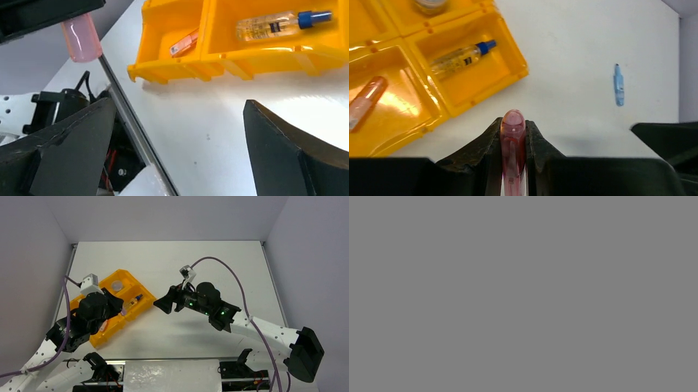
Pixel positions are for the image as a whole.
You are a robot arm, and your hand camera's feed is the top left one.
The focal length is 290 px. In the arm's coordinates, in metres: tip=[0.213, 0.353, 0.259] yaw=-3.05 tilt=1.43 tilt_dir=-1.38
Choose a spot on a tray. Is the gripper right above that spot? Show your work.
Tray: pixel (277, 63)
Where the gripper would land: (308, 175)
Offset right in the image ≈ 0.000 m
Offset up in the image ≈ 0.123 m
Image right, in the arm's axes = (cos(yaw), sin(yaw)) = (cos(-3.05), sin(-3.05)) = (-0.996, -0.091)
Image up, in the arm's axes = (-sin(yaw), cos(yaw)) = (0.091, -0.996)
Move = offset right · image right + offset up · image up = 0.000 · (-0.996, -0.091) + 0.123 · (0.091, -0.996) = (0.011, -0.123) m
Goal = tip + move = (0.213, 0.353) + (0.011, -0.123) = (0.224, 0.230) m
Distance to move = √(0.011² + (-0.123)²) = 0.123 m
Lined up (within 0.02 m)? 0.123 ≥ 0.02, so no
